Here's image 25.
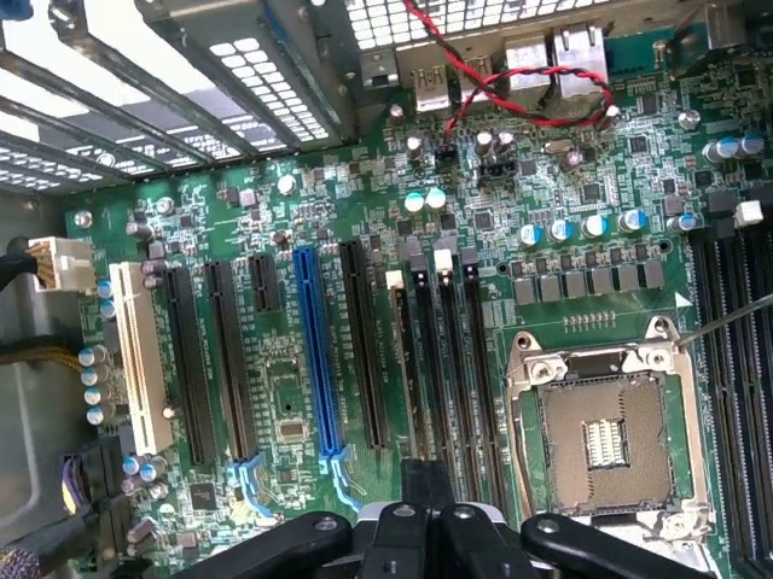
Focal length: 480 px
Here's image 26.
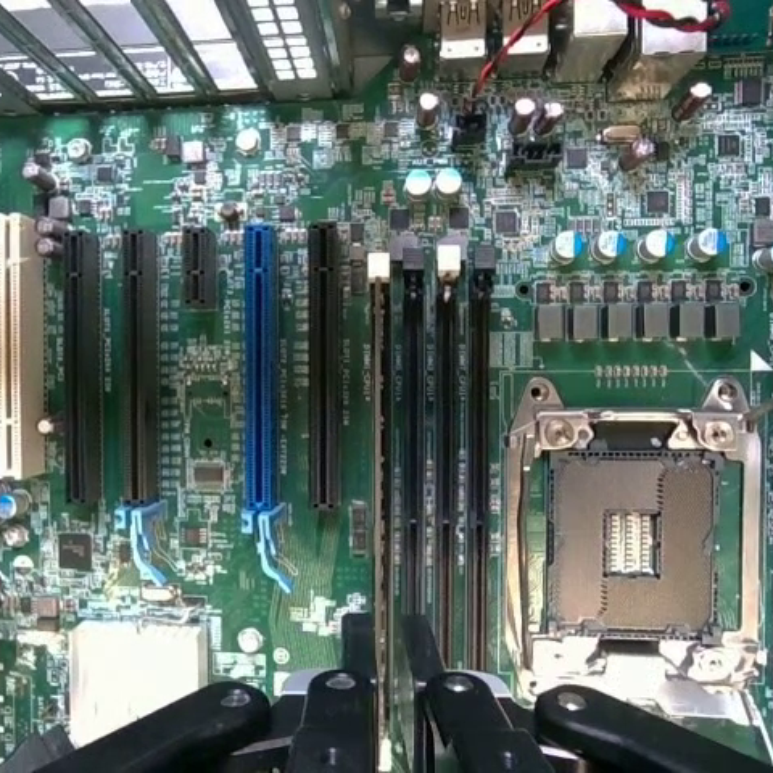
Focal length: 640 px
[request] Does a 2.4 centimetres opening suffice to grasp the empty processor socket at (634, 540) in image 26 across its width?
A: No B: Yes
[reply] A
